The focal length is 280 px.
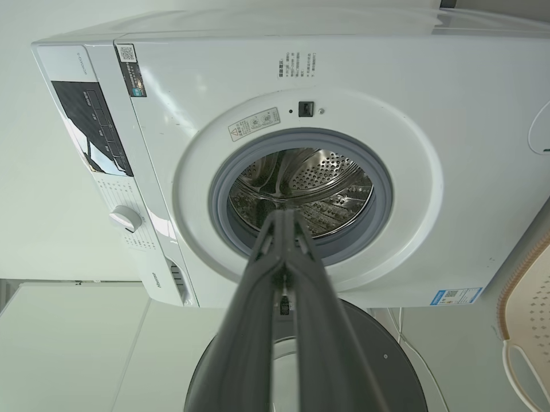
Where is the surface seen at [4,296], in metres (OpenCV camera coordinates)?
(-1.813, 0.605, 1.850)

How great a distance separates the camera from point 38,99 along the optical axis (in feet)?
3.354

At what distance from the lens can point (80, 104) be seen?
0.413 meters

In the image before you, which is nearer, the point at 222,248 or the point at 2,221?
the point at 222,248

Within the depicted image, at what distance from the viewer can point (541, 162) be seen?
0.449 meters

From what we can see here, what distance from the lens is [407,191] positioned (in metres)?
0.502

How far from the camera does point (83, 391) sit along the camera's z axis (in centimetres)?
129.0

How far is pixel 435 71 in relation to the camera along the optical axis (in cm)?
36.1

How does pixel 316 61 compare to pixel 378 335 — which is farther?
pixel 378 335

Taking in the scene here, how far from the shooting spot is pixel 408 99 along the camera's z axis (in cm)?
38.3

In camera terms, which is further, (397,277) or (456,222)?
(397,277)

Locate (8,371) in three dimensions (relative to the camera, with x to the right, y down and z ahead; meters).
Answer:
(-1.362, 0.845, 1.394)

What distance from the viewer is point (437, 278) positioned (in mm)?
635

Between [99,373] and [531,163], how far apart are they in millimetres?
1792

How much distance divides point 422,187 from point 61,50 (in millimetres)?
588

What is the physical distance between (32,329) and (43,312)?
10.7 centimetres

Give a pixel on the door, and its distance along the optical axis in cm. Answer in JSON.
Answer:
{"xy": [386, 366], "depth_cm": 56.2}
